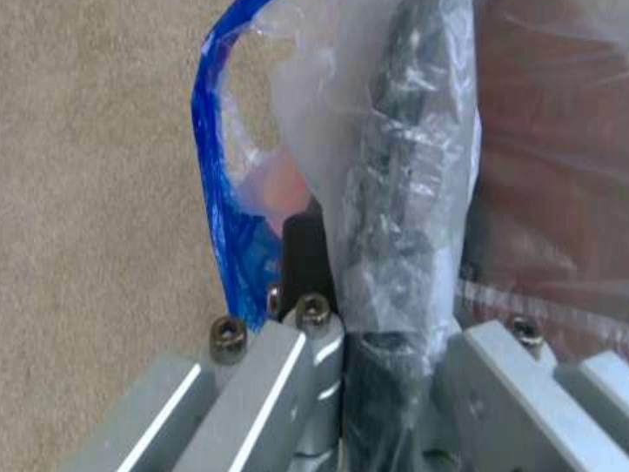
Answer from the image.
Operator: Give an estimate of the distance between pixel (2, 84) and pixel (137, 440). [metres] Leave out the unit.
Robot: 0.386
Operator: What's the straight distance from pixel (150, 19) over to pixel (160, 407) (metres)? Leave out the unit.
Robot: 0.385
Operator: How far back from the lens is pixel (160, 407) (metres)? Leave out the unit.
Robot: 0.075
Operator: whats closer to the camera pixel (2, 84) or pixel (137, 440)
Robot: pixel (137, 440)
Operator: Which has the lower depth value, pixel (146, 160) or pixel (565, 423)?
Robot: pixel (565, 423)
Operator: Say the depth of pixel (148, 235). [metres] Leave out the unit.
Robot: 0.382
